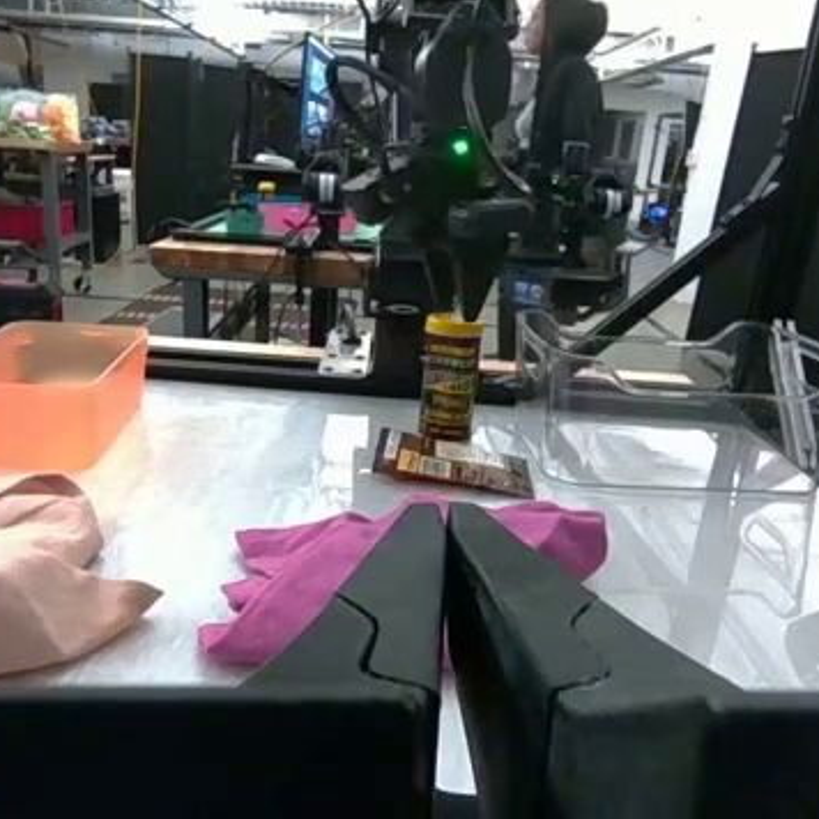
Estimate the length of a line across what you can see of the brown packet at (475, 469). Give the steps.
True size ≈ 12.6 cm
Endpoints: (375, 449), (533, 481)
Size in pixels = √((533 − 375)² + (481 − 449)²) = 161 px
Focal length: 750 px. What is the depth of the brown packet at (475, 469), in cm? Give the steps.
Distance = focal length × true size / size in pixels = 750 × 12.6 / 161 = 58.7 cm
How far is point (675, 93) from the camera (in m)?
4.181
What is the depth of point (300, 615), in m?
0.359
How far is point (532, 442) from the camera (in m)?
0.672
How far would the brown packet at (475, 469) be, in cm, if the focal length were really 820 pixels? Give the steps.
Distance = focal length × true size / size in pixels = 820 × 12.6 / 161 = 64.2 cm
